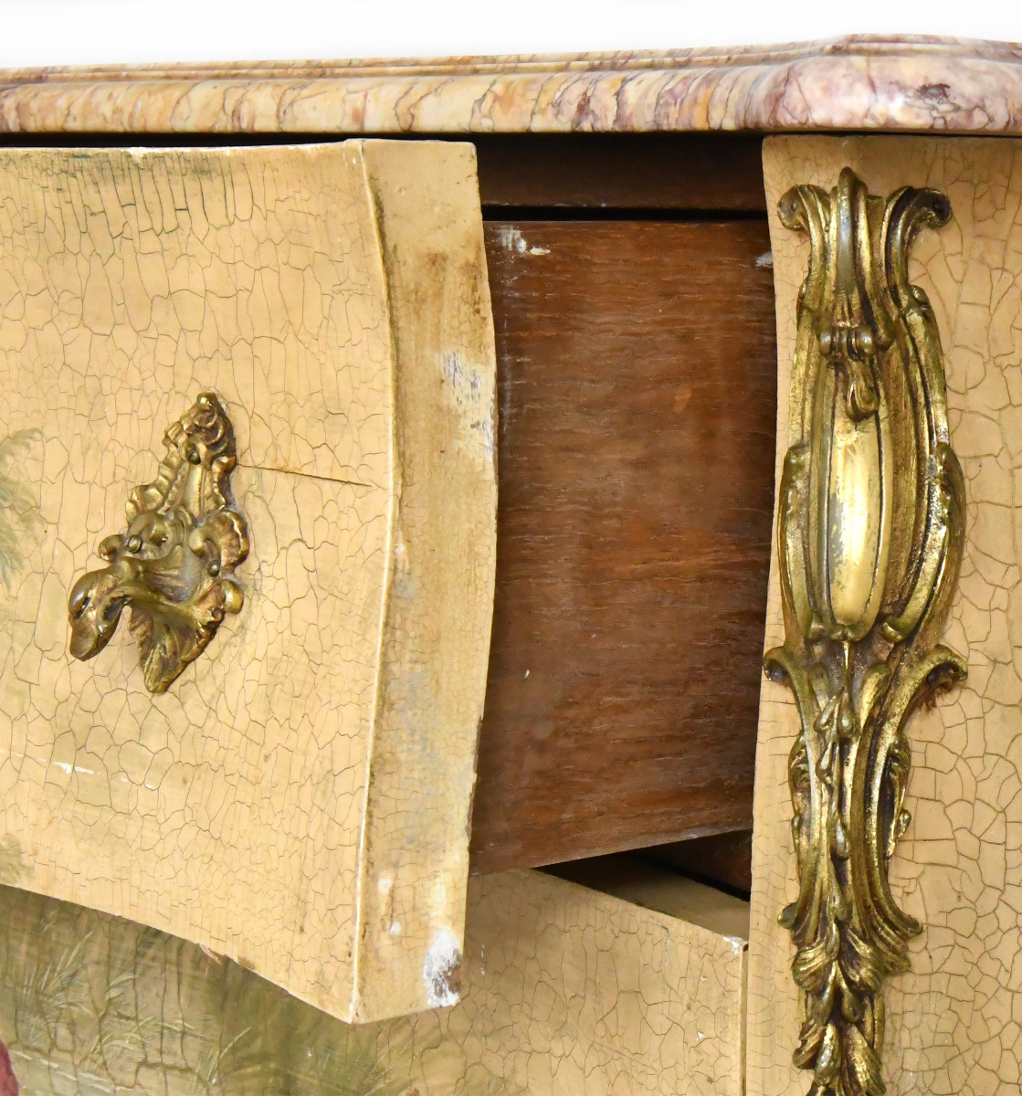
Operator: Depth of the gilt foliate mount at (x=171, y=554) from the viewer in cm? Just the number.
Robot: 78.0
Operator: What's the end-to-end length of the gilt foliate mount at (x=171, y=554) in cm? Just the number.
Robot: 8.3
